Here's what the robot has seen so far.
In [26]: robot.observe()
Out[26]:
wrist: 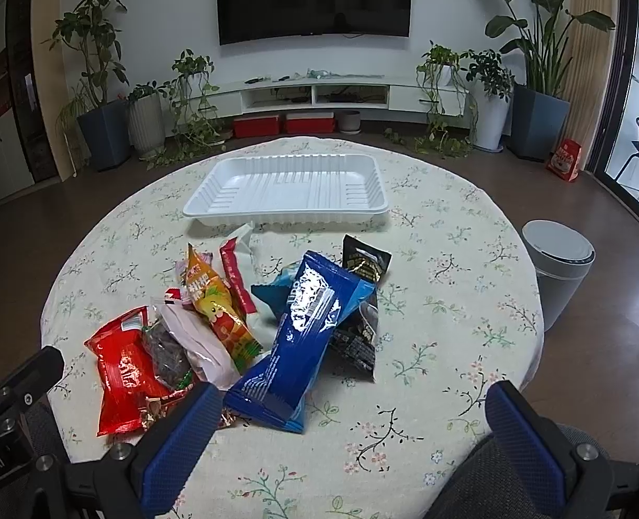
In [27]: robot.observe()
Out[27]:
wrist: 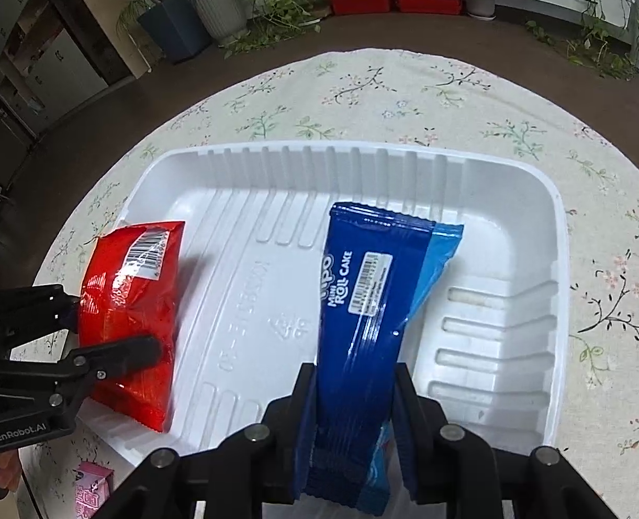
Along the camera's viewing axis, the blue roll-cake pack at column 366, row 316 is 11.2 cm out.
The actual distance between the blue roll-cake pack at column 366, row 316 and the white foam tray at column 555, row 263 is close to 8.0 cm.
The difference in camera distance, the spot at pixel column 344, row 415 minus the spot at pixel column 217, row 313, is -6.5 cm.
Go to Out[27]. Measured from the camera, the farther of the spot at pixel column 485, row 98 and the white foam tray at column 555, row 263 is the spot at pixel column 485, row 98.
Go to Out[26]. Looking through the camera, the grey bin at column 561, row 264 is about 56.7 cm away.
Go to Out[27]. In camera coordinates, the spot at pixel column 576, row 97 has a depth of 76.1 cm.
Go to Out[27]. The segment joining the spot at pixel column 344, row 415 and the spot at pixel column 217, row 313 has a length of 9.7 cm.
